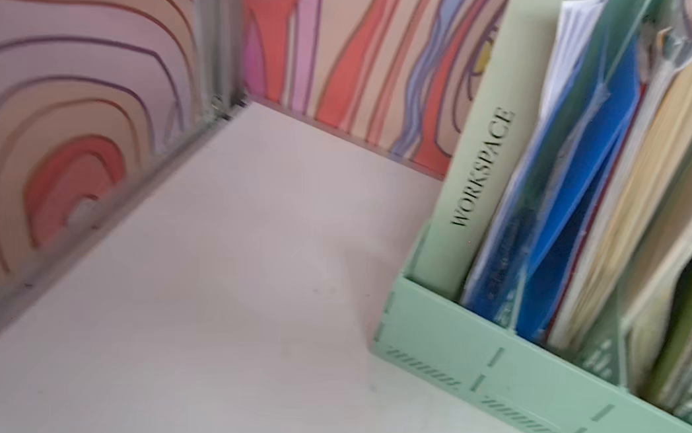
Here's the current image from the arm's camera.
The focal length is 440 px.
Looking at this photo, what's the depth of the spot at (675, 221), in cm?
23.1 cm
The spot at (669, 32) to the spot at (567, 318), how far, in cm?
19.7 cm
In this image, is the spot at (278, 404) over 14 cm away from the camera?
Yes
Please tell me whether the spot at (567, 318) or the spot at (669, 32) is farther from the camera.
The spot at (567, 318)
